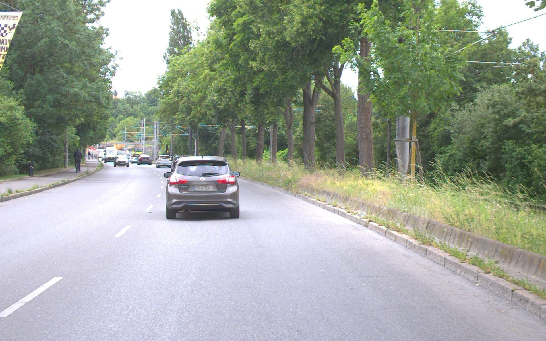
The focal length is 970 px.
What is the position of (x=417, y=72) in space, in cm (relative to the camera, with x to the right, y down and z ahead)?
(433, -278, 2883)

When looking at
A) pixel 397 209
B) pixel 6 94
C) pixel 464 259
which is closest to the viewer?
pixel 464 259

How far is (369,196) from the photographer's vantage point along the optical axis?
82.8 feet

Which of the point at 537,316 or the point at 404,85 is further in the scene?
the point at 404,85

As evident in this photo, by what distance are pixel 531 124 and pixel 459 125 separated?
1295 cm

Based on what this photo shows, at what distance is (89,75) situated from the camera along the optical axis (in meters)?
69.6

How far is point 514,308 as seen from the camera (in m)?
9.78

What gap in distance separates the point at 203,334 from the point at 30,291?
3.38 metres

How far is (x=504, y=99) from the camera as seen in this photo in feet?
188

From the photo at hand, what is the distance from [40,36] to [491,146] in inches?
1185

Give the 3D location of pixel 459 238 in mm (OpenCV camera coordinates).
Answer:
(2870, 1090, 14876)

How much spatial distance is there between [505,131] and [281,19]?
962 inches

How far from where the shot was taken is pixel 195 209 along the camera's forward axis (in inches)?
883

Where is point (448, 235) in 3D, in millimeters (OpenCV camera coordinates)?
(2807, 1081, 15404)

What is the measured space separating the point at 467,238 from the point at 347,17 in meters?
20.2

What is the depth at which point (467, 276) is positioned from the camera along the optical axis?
40.2 ft

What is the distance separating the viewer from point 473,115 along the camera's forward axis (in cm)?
6461

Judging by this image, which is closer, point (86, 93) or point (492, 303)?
point (492, 303)

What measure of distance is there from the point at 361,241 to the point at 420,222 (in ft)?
4.72

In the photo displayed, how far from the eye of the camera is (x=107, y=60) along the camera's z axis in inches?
2628

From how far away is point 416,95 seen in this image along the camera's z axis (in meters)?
28.7

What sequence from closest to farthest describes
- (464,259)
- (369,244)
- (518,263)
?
(518,263), (464,259), (369,244)

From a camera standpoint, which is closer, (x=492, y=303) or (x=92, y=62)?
(x=492, y=303)
